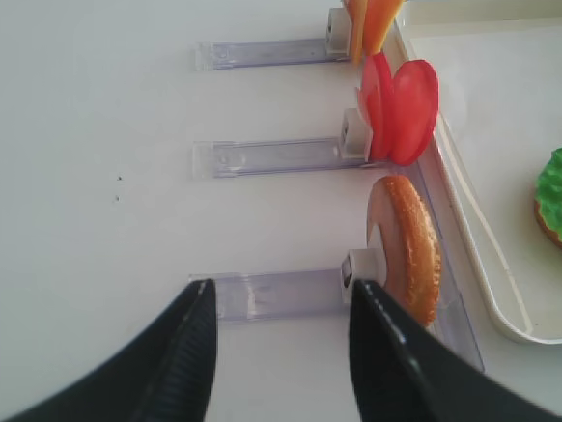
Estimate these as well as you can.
Prompt: From the camera, how far is the spot at (24,356)?
Response: Maybe 31.4 cm.

Prompt: How do the spot at (87,314) and the spot at (507,106) compare, which is closer to the camera?
Response: The spot at (87,314), I think.

Prompt: For this image, is the camera closer to the spot at (435,394) or not, when compared with the spot at (481,136)?
Response: Yep

Prompt: Depth check: is the spot at (461,343) in front of the spot at (177,189) from the camera's point of view?
Response: Yep

